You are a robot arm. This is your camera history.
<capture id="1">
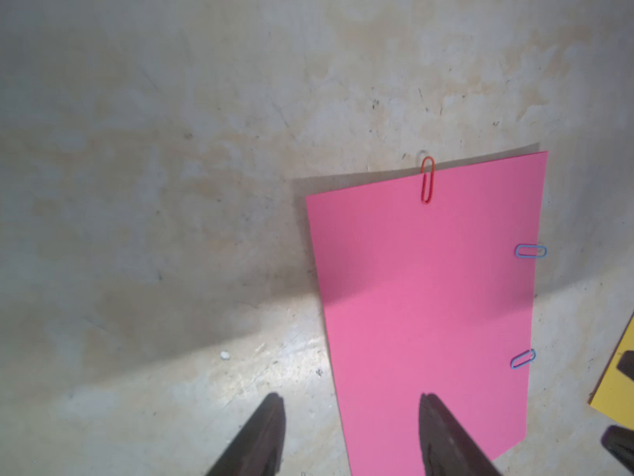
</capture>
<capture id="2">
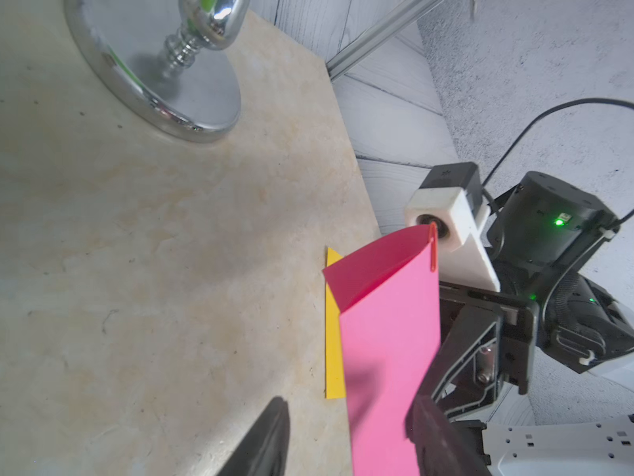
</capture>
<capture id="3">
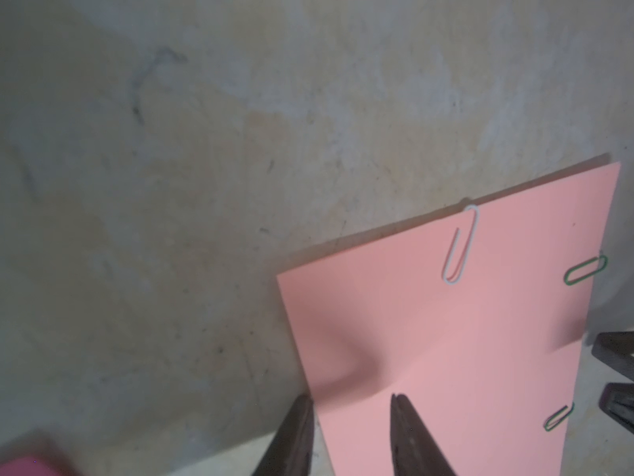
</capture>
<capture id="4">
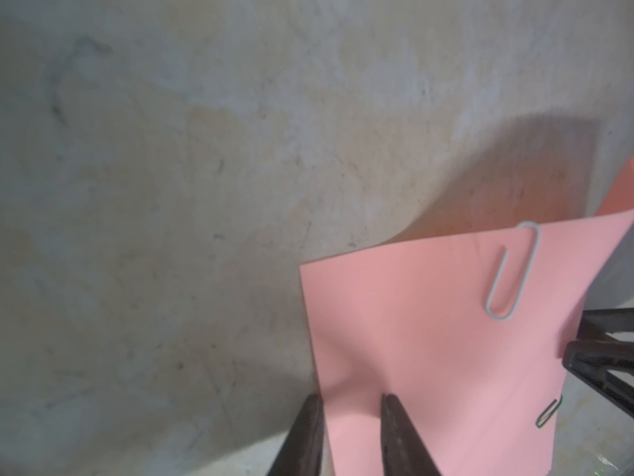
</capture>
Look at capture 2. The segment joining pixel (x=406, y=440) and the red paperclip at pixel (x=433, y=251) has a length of 87 millimeters.
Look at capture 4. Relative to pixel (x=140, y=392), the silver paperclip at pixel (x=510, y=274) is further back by 25 millimeters.
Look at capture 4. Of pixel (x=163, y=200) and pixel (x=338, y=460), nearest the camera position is pixel (x=163, y=200).
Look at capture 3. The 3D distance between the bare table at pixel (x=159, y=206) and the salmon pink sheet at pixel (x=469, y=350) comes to 119 millimeters.
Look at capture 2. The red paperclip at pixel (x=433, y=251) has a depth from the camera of 110 millimeters.
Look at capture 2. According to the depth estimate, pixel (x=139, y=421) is 191 millimeters from the camera.
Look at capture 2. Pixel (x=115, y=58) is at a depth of 232 millimeters.
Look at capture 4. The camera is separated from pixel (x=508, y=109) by 81 millimeters.
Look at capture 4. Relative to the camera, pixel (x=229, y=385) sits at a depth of 77 millimeters.
